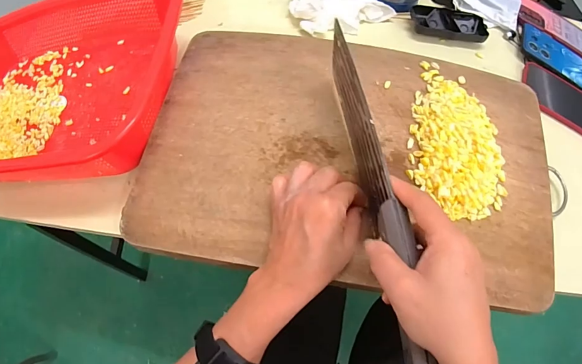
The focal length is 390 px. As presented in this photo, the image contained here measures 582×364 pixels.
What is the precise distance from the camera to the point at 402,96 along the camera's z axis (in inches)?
16.55

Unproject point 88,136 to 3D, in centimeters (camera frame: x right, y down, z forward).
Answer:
(-24.5, -6.4, 42.8)

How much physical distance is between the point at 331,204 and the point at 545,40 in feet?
1.59

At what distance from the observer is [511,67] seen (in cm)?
48.2

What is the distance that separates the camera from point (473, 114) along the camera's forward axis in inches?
15.51

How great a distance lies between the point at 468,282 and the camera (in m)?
0.21

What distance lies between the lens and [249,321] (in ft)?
0.93

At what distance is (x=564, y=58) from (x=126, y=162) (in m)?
0.63

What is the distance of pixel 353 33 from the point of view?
1.650ft

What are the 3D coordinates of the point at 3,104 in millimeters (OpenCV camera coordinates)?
(-420, -135, 451)

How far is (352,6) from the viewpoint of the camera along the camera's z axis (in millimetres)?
496

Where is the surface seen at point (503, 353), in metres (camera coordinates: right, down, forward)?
(0.681, 0.514, 1.007)

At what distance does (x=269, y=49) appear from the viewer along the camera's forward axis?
45.0 centimetres

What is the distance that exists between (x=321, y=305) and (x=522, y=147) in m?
0.35

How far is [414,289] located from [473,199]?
0.18 meters

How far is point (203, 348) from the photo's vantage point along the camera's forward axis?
287mm

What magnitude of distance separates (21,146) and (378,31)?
50.7 centimetres
